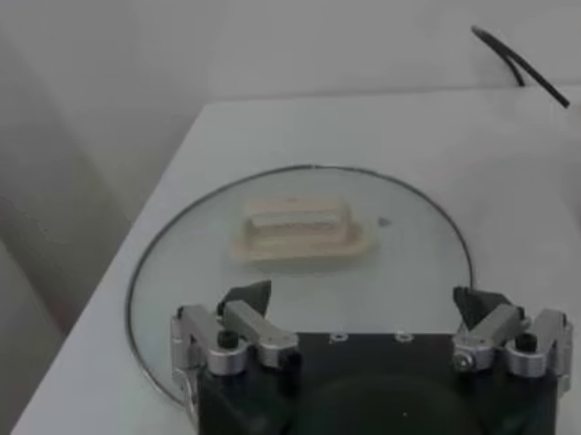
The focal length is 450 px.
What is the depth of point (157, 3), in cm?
57.4
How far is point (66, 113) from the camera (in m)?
0.659
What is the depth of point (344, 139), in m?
0.547
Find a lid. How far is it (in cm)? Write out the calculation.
Position in the image: (379, 291)
Opposite edges: (125, 310), (457, 227)
Apparent span = √((457 - 125)² + (310 - 227)²) = 342 px
Real span ≈ 28.7 cm
Depth = focal length × real span / apparent span = 450 × 28.7 / 342 = 37.8 cm
